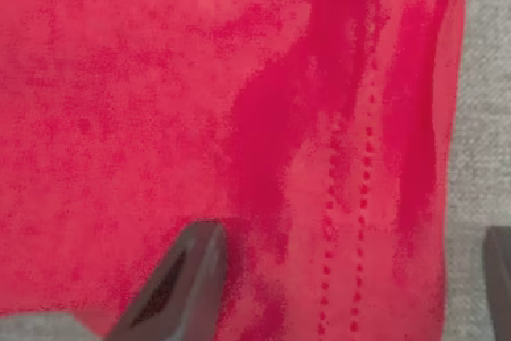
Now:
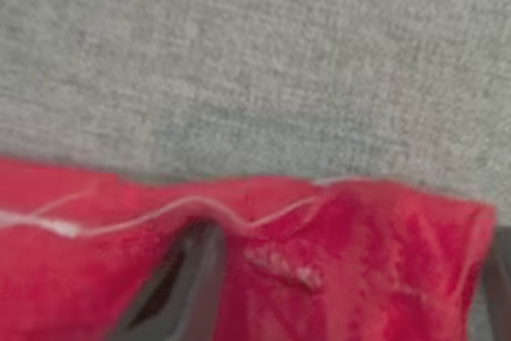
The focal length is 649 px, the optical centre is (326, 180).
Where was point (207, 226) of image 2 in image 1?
moved
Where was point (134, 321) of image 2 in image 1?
on the gripper
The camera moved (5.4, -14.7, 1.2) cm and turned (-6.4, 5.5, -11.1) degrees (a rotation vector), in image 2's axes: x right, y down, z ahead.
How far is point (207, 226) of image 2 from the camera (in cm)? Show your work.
Match in image 1: it moved, so can't triangulate
Depth: about 9.5 cm
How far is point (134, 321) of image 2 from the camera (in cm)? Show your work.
Match in image 1: it moves with the camera, so can't triangulate
Depth: about 8.1 cm
